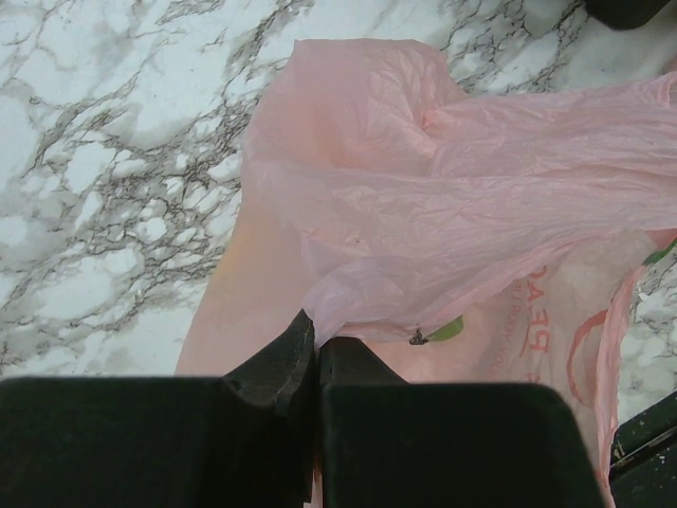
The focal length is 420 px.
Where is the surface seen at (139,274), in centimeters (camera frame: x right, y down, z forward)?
(-18.9, 1.5, 38.5)

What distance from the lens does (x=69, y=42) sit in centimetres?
42.0

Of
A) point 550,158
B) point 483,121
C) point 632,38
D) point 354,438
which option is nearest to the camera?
point 354,438

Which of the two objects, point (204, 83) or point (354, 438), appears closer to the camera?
point (354, 438)

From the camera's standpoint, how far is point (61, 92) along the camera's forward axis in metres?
0.415

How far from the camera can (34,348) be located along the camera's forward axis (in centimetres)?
39.0

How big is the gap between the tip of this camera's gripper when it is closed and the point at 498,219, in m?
0.080

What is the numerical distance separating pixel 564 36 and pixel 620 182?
264 mm

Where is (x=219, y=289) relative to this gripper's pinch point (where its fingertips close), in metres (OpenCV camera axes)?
(-0.103, 0.009, 0.222)

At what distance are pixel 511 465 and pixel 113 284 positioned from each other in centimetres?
42.4

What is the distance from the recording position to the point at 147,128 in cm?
39.9

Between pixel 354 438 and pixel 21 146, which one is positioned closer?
pixel 354 438

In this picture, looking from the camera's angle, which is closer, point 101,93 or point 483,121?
point 483,121

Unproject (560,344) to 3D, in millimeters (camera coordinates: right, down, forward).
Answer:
(158, 61, 296)

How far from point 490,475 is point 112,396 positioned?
0.095 feet

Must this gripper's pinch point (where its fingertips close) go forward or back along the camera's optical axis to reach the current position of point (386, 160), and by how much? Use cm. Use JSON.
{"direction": "forward", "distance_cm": 9.4}

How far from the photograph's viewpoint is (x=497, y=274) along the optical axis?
0.150 meters

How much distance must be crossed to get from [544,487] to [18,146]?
0.531 metres

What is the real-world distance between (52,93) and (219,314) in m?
0.290

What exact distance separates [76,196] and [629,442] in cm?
53.5

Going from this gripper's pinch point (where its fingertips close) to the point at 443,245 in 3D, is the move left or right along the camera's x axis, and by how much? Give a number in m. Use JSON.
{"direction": "right", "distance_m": 0.046}

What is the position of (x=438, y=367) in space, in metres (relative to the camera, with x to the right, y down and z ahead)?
(0.080, 0.090, 0.343)

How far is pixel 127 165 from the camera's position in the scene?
0.398 metres

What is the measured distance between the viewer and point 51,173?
0.407 metres

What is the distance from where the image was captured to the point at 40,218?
0.403 m

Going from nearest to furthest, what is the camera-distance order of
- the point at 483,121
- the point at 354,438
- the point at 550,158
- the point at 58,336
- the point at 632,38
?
the point at 354,438 → the point at 550,158 → the point at 483,121 → the point at 632,38 → the point at 58,336

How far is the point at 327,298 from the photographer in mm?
134
